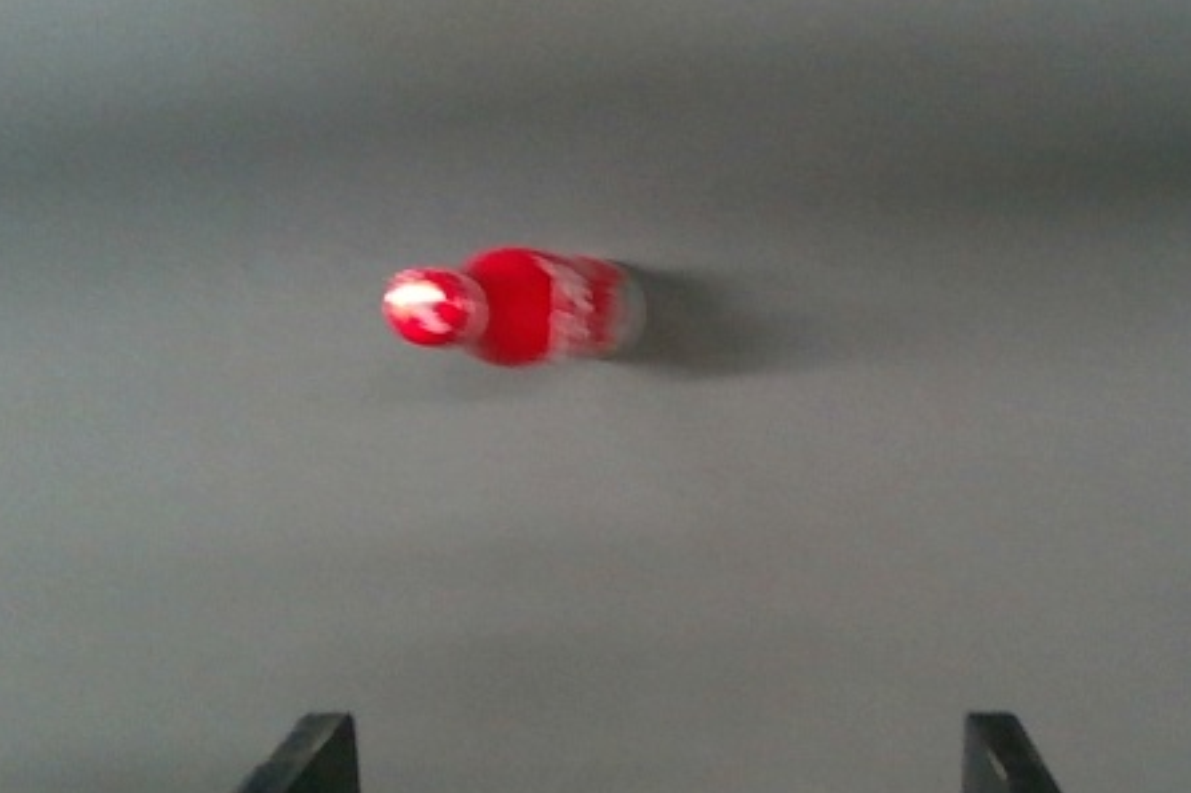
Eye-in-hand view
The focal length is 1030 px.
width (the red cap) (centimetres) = 3.6
